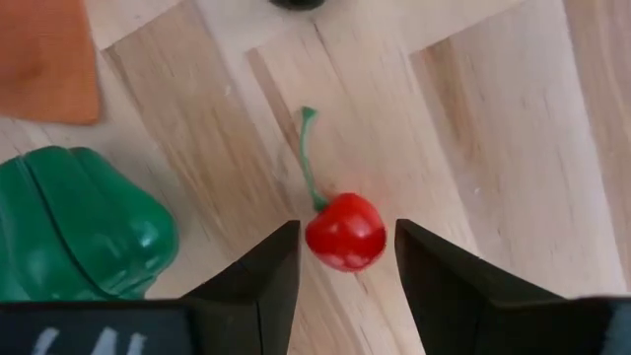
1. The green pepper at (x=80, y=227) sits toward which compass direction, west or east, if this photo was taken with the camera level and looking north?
West
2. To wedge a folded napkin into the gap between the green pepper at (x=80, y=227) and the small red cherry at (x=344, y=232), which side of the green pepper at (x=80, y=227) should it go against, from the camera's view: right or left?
Right
